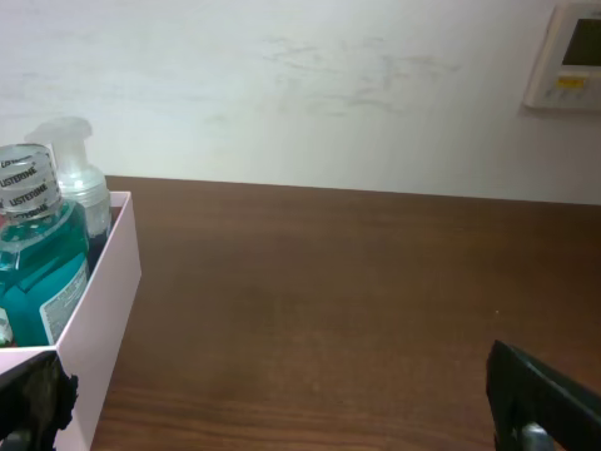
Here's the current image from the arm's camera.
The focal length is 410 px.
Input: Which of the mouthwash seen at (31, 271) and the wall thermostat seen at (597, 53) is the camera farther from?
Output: the wall thermostat
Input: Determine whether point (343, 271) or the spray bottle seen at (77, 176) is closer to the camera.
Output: the spray bottle seen at (77, 176)
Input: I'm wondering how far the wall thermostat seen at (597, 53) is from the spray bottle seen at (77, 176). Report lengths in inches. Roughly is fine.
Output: 25 in
